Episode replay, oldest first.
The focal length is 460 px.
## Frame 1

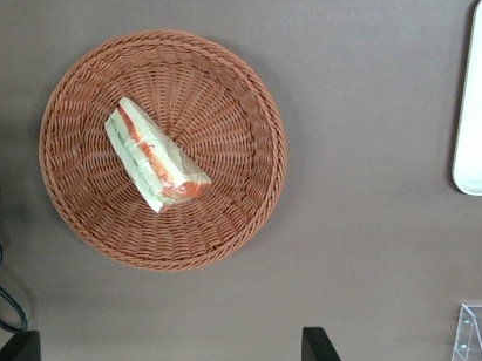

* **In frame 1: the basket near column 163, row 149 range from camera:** 0.493m.
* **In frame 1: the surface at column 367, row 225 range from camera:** 0.631m.
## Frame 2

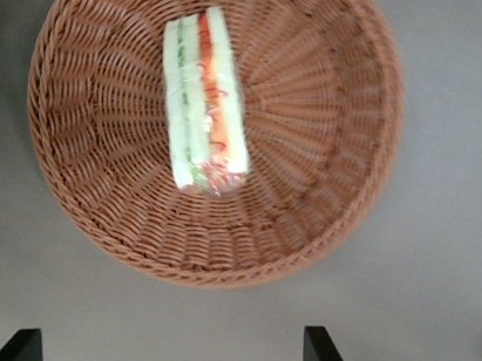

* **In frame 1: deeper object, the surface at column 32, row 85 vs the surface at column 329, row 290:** The surface at column 329, row 290.
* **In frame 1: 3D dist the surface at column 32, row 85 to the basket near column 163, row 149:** 0.211m.
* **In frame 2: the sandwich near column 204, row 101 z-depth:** 0.309m.
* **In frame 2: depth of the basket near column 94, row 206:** 0.387m.
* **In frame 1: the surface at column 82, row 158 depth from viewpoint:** 0.577m.
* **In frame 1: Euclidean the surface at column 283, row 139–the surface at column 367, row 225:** 0.191m.
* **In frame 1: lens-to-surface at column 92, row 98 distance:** 0.553m.
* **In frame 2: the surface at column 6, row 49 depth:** 0.388m.
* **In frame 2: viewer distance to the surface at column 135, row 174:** 0.410m.
